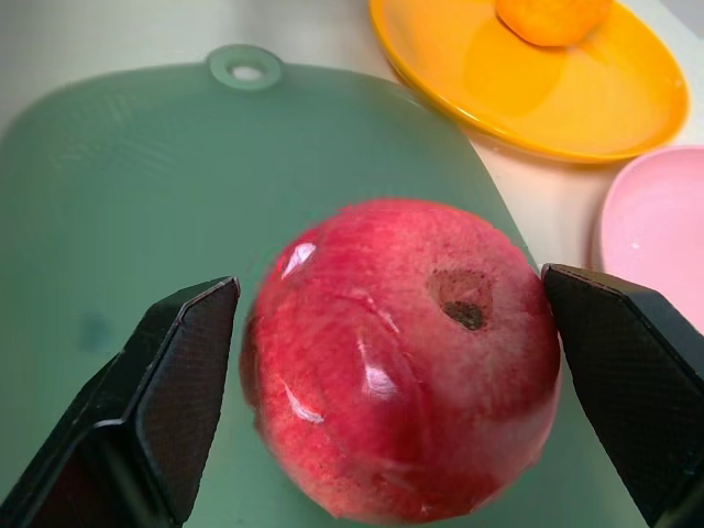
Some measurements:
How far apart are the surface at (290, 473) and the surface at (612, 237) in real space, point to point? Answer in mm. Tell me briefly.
The 3D distance between the surface at (290, 473) and the surface at (612, 237) comes to 185 millimetres.
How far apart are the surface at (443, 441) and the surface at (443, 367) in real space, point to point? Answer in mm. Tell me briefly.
The 3D distance between the surface at (443, 441) and the surface at (443, 367) comes to 12 millimetres.
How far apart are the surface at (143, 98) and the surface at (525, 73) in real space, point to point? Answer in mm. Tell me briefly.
The 3D distance between the surface at (143, 98) and the surface at (525, 73) comes to 218 millimetres.
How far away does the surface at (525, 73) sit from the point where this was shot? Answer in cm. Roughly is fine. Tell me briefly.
The surface at (525, 73) is at a depth of 27 centimetres.
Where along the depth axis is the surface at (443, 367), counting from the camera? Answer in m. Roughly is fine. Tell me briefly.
In camera coordinates, the surface at (443, 367) has a depth of 0.07 metres.
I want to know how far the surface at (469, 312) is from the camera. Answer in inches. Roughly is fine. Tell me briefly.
Relative to the camera, the surface at (469, 312) sits at a depth of 3 inches.
